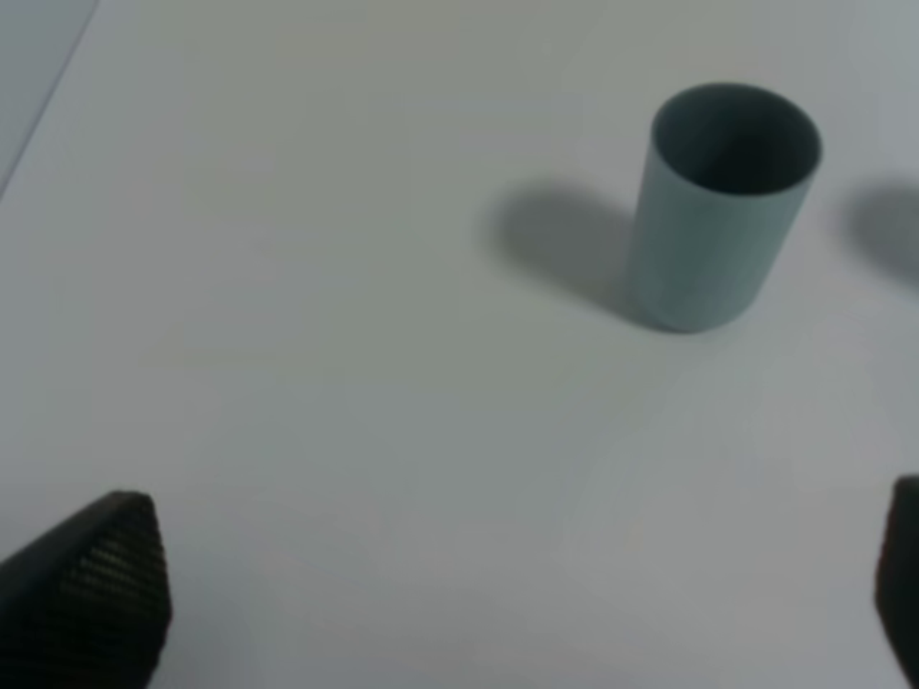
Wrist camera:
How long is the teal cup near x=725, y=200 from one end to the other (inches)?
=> 4.5
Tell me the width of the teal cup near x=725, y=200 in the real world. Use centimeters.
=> 6.3
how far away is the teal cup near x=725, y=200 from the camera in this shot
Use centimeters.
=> 33.9
